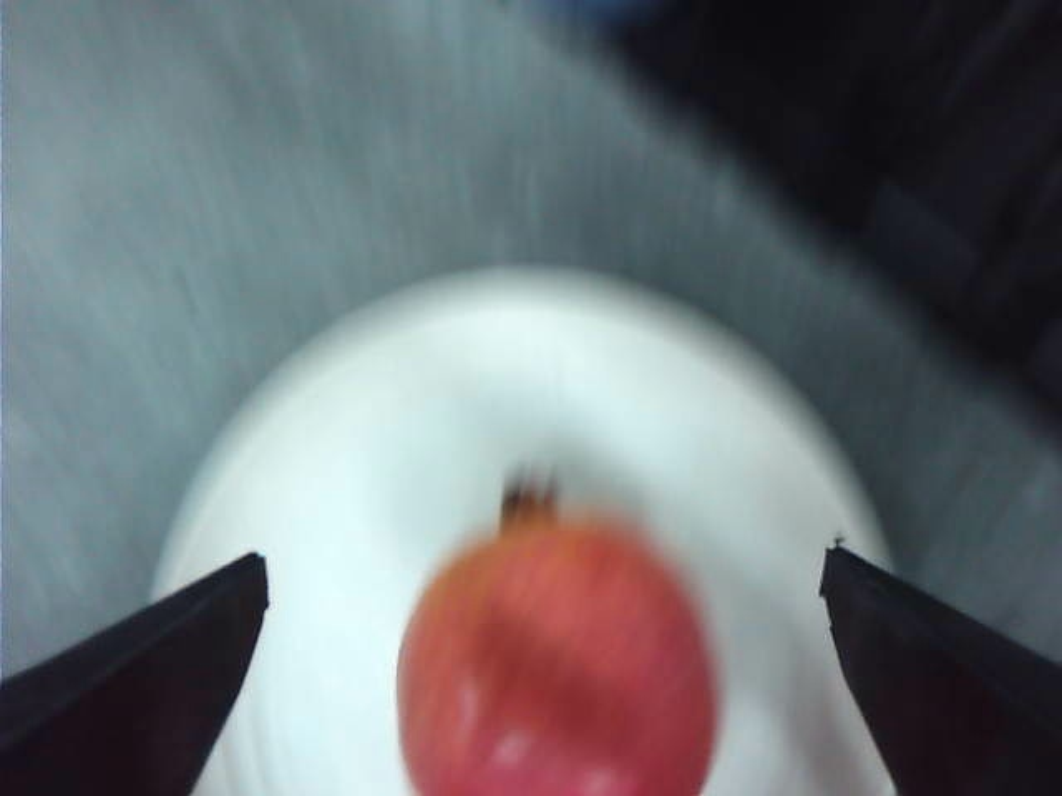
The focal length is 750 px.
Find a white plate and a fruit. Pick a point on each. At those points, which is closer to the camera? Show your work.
White plate: pixel (374, 451), depth ≈ 22.8 cm
Fruit: pixel (558, 670), depth ≈ 14.4 cm
Compare the depths: 14.4 < 22.8
Answer: fruit
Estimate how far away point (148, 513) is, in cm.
23.5
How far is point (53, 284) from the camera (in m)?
0.26
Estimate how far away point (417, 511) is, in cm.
22.6
